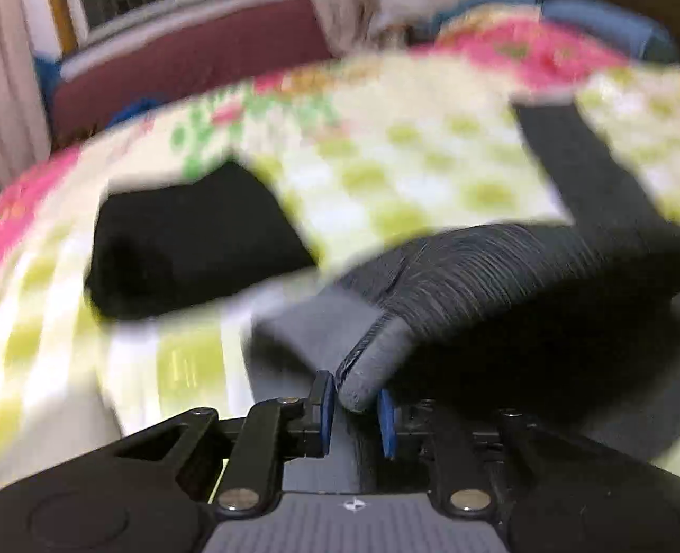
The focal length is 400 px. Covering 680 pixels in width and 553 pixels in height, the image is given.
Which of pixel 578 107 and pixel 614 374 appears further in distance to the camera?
pixel 578 107

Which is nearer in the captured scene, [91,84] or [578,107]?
[578,107]

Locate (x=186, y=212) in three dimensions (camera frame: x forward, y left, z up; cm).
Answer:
(40.8, 16.8, 7.1)

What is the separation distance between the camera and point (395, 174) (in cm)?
49.2

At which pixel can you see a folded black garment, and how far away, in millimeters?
[190, 245], 365 millimeters

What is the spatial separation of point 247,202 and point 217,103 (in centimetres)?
74.5

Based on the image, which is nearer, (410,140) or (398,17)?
(410,140)

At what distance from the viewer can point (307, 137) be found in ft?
2.086

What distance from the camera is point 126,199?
0.405 m

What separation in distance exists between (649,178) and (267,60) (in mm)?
1955

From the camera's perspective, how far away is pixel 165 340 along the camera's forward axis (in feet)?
1.026

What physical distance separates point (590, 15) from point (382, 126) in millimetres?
675

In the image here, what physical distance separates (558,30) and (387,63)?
49.6 centimetres

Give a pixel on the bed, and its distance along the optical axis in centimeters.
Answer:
(403,161), 52.1 centimeters

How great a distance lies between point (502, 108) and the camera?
66.3 cm

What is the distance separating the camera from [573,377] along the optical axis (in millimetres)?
207

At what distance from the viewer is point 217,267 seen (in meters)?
0.345

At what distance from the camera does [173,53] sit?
1.751 m

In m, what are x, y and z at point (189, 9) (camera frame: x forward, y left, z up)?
(1.754, 0.854, 1.507)
